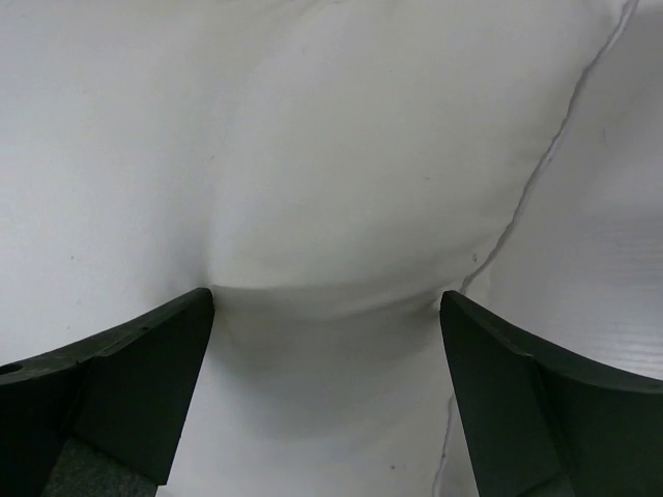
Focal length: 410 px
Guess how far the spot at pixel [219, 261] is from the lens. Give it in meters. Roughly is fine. 0.15 m
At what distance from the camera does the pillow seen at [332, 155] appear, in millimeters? 146 mm
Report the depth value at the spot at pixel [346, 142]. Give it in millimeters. 145 mm
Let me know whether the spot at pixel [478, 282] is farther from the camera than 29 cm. no
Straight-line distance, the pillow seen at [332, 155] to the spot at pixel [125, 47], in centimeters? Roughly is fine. 9 cm
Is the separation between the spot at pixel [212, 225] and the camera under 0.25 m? yes
